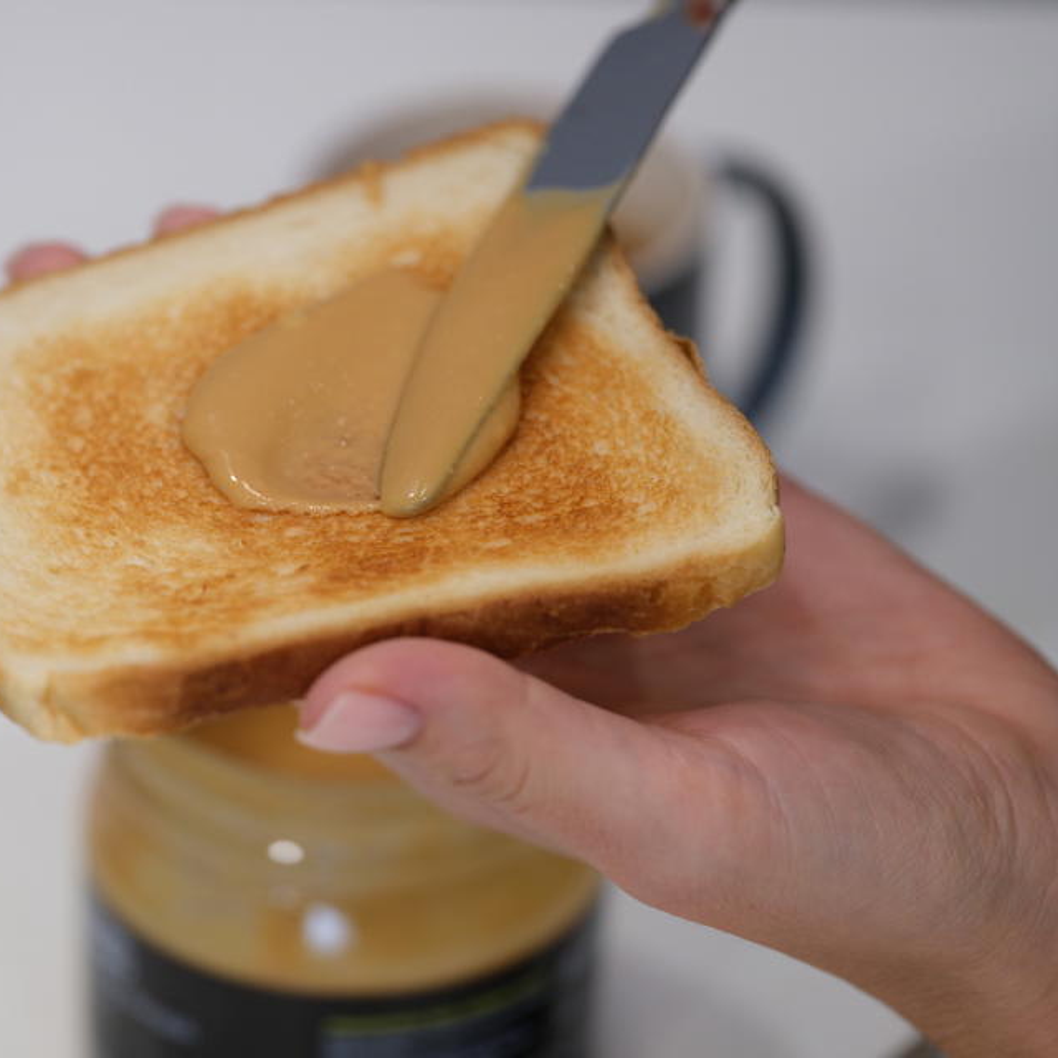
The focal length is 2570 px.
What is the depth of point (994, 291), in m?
0.652
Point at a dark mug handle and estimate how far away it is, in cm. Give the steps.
Pixel: (781, 280)
Edges: (767, 171), (767, 412)
Span in the image = 412 - 171 = 241 px
True span ≈ 5.4 cm
Depth = focal length · true span / span in the image = 2570 · 5.4 / 241 = 57.6 cm
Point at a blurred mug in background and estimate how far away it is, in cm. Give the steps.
Pixel: (650, 233)
Edges: (392, 109), (804, 313)
Span in the image = √((804 - 392)² + (313 - 109)²) = 460 px
True span ≈ 9.8 cm
Depth = focal length · true span / span in the image = 2570 · 9.8 / 460 = 54.8 cm
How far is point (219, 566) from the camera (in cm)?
37.6
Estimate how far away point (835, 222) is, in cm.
67.1
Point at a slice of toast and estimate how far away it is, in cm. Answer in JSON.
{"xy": [290, 592], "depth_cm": 36.8}
